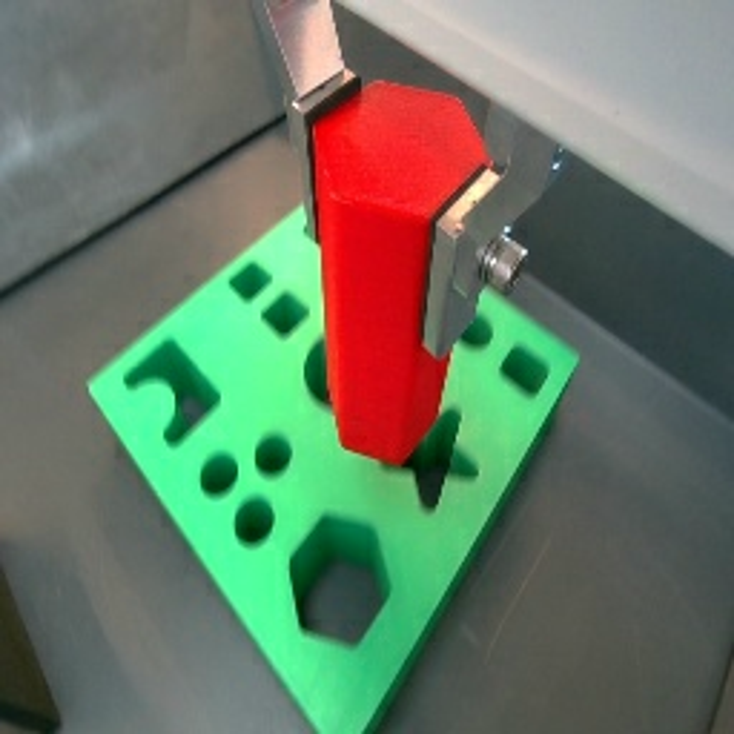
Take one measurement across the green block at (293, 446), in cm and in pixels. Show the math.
Actual size ≈ 23.9 cm
Edge pixels: (128, 352), (471, 549)
Size in pixels = √((471 − 128)² + (549 − 352)²) = 396 px
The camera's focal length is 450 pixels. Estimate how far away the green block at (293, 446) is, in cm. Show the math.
Depth = focal length × actual size / size in pixels = 450 × 23.9 / 396 = 27.2 cm
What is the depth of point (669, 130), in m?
0.063
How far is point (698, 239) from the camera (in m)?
0.303
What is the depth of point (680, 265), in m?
0.316
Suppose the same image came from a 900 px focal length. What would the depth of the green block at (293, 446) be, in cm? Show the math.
Depth = focal length × actual size / size in pixels = 900 × 23.9 / 396 = 54.3 cm
